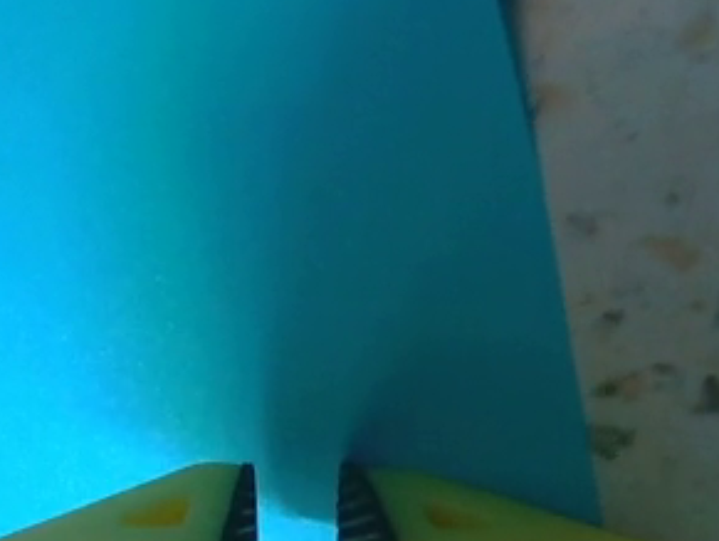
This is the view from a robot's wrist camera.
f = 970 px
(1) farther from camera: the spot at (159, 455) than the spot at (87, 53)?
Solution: Yes.
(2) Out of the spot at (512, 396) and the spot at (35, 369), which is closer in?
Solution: The spot at (512, 396).
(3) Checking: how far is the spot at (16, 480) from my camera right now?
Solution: Roughly 12.6 cm.
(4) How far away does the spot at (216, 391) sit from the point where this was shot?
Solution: Roughly 9.7 cm.
